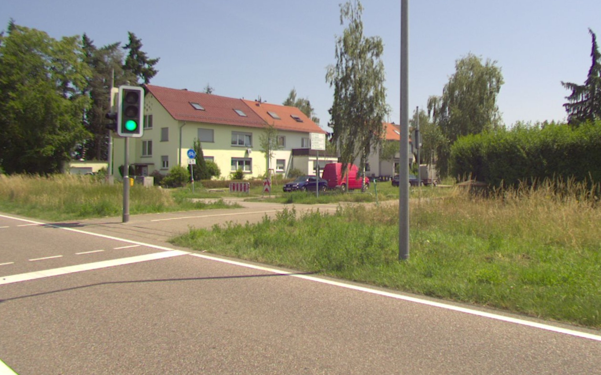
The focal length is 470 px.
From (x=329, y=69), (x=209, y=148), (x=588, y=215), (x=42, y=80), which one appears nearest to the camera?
(x=588, y=215)

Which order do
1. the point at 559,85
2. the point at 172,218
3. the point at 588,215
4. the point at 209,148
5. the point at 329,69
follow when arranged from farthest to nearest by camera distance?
the point at 209,148 > the point at 559,85 > the point at 329,69 > the point at 172,218 > the point at 588,215

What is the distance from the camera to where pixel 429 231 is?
1030 centimetres

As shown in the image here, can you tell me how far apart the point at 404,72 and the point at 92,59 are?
7111 cm

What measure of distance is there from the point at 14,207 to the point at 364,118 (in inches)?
657

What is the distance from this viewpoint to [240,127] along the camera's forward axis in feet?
169

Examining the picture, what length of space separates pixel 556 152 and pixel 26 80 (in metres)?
56.3

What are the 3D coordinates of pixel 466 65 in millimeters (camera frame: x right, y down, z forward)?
(15107, -10734, 41456)

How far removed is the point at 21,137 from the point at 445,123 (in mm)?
45009

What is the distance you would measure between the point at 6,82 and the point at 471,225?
6004 centimetres

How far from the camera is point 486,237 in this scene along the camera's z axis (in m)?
8.95

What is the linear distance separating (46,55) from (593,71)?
196ft

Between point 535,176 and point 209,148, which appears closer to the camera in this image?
point 535,176

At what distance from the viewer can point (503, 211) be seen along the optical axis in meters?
11.2

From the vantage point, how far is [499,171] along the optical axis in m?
19.9

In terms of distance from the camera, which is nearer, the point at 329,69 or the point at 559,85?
the point at 329,69

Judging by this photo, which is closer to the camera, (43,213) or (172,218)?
(172,218)

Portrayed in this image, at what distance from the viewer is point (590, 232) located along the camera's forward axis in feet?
25.7

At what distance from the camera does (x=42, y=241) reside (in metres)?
11.0

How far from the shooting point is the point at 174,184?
1743 inches

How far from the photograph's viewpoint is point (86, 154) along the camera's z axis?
223 ft

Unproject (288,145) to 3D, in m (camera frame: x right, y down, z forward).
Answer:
(-1.33, -4.97, 57.45)

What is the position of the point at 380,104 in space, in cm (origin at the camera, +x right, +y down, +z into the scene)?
(439, -437, 2533)
